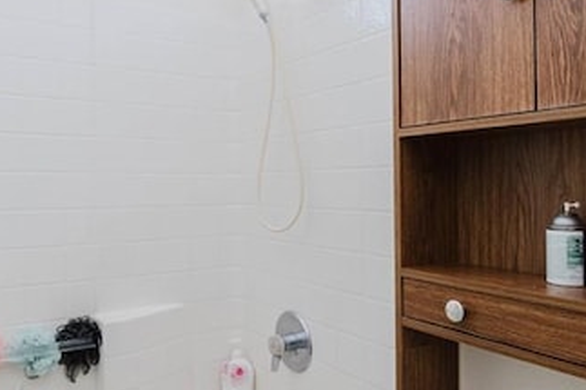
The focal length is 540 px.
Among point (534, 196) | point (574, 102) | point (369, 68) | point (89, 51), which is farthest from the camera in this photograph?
point (89, 51)

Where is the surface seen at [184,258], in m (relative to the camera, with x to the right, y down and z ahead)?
(-0.40, 0.23, 1.93)

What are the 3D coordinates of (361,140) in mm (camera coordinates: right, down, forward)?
(182, -146, 1452)

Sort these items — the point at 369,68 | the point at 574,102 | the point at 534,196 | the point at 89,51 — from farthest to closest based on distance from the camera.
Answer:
the point at 89,51 → the point at 369,68 → the point at 534,196 → the point at 574,102

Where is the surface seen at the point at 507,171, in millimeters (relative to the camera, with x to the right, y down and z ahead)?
(418, -47, 1076)

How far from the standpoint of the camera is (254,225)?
6.40 feet

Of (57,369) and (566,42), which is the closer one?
(566,42)

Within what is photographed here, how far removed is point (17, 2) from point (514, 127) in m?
1.49

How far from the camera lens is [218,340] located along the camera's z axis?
1983mm

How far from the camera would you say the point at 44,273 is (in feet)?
5.48

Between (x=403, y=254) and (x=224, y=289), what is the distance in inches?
41.5

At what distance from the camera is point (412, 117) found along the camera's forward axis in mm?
1043

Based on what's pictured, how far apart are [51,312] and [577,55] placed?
1588mm

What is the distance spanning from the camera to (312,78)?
1.64 metres

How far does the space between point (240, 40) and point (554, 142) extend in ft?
4.31

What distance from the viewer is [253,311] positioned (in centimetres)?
199

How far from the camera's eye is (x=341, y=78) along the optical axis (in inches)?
60.1

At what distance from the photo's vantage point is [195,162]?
76.9 inches

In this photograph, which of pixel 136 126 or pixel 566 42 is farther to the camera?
pixel 136 126

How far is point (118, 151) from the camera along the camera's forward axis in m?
1.80

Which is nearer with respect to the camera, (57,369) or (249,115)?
(57,369)

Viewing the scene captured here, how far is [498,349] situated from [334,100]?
0.86 meters

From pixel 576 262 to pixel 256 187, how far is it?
47.6 inches
